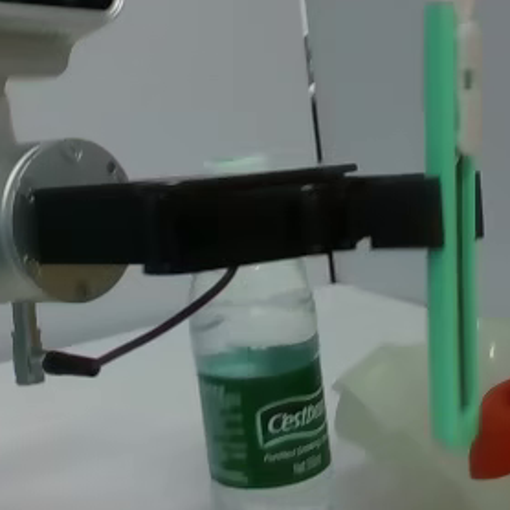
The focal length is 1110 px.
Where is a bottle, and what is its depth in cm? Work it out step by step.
Pixel: (254, 338)
Edges: (205, 414), (323, 399)
Size in the image = sqrt((323 - 205)^2 + (414 - 399)^2) = 119 px
Real size: about 5.6 cm
Distance = focal length * real size / size in the image = 1110 * 5.6 / 119 = 52.2 cm
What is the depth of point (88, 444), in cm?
69.7
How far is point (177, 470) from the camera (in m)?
0.637
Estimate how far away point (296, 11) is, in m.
1.002
